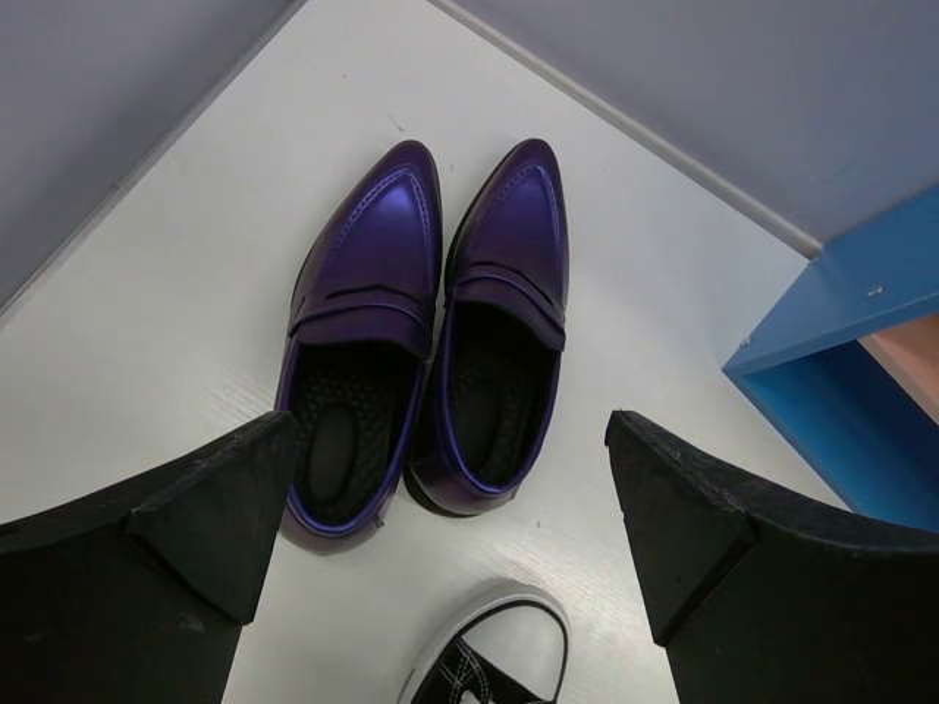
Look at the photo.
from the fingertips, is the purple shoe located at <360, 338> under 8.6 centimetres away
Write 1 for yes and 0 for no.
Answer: 0
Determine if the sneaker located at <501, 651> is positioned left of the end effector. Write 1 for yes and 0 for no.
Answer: 0
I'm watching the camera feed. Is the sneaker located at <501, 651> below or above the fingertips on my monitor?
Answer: below
